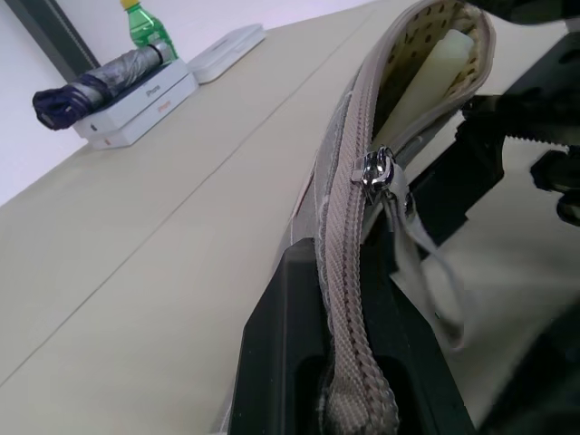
### please estimate depth for the spot at pixel (412, 24)
About 11.5 cm.

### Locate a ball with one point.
I don't see the ball anywhere in the frame.

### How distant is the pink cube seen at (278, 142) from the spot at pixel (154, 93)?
I'd need a view that shows the pink cube, and this one doesn't.

